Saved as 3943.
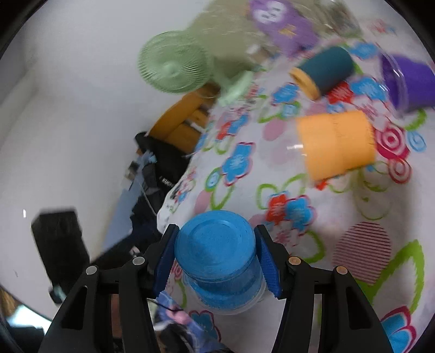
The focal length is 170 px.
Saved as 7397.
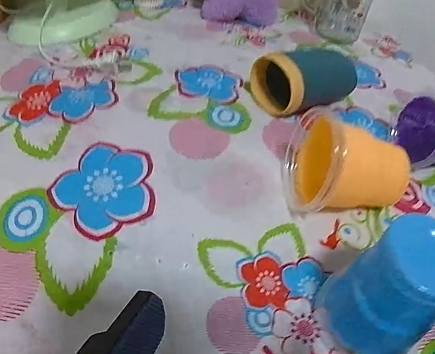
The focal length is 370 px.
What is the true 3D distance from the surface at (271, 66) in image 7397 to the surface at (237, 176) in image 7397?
My estimate is 14 cm.

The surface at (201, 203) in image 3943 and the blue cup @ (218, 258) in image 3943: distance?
About 25 cm.

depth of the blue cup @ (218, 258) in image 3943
Estimated at 9 cm.

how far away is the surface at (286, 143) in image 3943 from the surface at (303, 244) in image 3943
Roughly 15 cm in a straight line.

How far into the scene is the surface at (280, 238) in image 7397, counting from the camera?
It's 25 cm away.

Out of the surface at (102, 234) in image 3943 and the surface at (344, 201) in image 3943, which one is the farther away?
The surface at (102, 234) in image 3943, I'd say.

